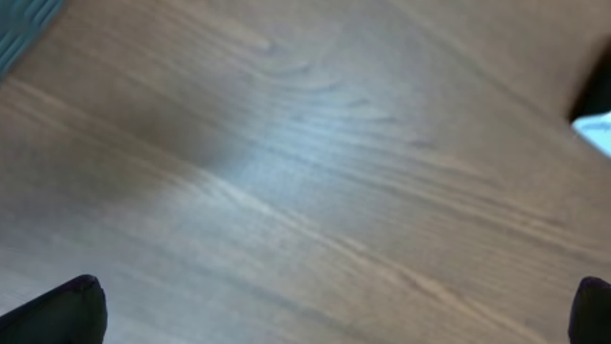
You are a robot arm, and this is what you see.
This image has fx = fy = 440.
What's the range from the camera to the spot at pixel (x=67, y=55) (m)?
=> around 0.337 meters
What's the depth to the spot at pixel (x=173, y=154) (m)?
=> around 0.366 meters
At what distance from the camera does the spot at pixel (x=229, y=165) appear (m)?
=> around 0.378 meters
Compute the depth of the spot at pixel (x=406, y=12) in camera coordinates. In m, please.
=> around 0.399 meters
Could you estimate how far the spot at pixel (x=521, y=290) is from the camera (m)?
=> around 0.475 meters
